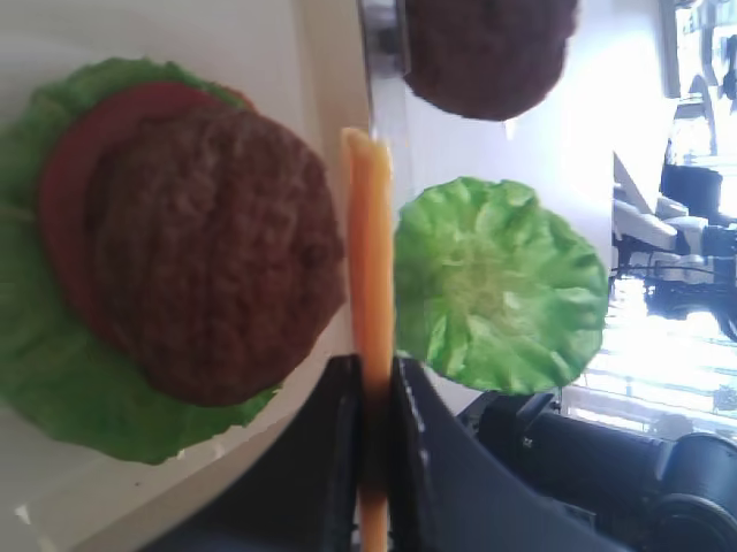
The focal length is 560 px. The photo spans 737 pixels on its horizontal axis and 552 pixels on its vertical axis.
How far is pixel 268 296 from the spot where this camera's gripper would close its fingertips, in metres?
0.07

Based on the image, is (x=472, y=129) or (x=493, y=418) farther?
(x=493, y=418)

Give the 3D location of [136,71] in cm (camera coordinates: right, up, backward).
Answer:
(-6.6, 5.1, -16.1)

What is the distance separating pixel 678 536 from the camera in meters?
0.37

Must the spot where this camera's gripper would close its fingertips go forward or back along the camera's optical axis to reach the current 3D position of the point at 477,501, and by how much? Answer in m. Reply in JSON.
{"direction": "back", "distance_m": 0.053}

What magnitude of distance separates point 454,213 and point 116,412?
18.6cm

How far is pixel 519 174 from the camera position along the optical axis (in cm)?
43.8

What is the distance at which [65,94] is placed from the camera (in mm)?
148

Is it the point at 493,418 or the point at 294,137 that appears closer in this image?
the point at 294,137

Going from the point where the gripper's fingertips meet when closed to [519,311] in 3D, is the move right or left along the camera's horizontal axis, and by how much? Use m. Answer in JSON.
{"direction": "right", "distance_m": 0.075}

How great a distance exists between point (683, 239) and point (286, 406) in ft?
4.46

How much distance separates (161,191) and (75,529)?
0.12 metres

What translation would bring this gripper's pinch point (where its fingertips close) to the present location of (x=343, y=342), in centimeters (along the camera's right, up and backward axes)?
(-1.4, -1.5, -14.9)

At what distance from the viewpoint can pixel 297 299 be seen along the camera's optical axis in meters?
0.19

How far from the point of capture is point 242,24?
215 millimetres

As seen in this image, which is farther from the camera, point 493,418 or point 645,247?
point 645,247

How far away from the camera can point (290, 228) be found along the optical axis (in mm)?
185

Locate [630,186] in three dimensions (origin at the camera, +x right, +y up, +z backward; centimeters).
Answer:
(44.7, 11.1, -97.5)

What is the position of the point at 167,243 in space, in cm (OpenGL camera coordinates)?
(-5.2, 0.2, -14.6)

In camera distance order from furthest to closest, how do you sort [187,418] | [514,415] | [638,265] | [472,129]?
[638,265]
[514,415]
[472,129]
[187,418]

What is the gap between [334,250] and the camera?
20.1 centimetres

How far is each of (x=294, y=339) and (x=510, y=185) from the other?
13.9cm

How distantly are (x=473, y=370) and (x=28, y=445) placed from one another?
212mm

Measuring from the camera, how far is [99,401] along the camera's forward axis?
0.16m

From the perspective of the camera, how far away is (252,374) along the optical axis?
17.4cm

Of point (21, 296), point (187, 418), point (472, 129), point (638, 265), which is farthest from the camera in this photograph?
point (638, 265)

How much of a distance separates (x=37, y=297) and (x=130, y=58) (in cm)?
8.5
